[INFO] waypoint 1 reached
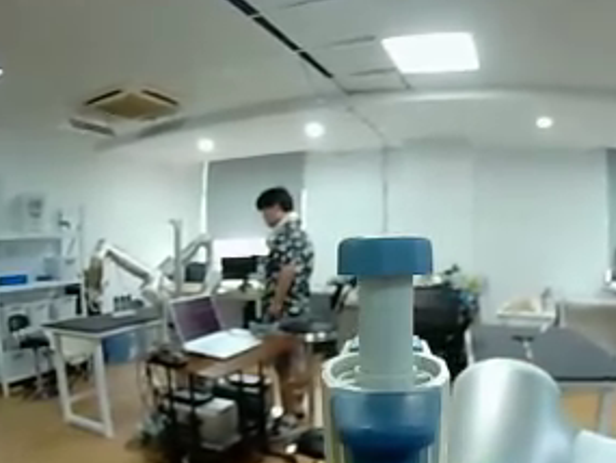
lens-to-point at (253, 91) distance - 4.00 metres
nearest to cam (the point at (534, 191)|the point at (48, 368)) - the point at (48, 368)
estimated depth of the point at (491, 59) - 3.02 metres
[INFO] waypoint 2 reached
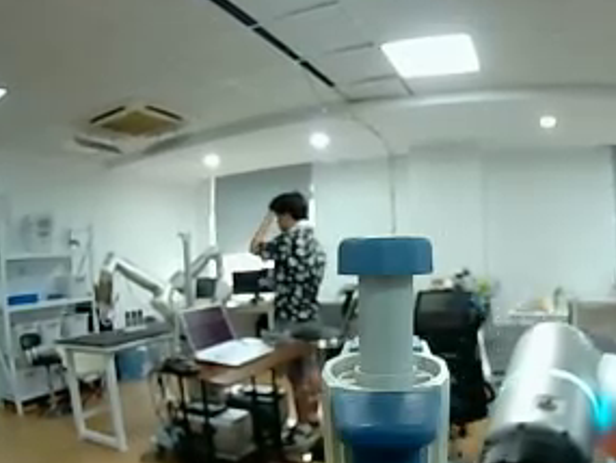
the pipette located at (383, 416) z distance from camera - 0.08 metres
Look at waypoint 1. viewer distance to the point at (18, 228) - 4.10 metres
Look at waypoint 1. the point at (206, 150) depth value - 5.76 metres
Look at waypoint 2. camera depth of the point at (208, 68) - 3.16 metres
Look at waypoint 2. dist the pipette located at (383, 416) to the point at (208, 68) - 3.41 metres
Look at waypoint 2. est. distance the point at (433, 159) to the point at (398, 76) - 1.97 metres
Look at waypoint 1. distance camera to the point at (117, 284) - 4.79 metres
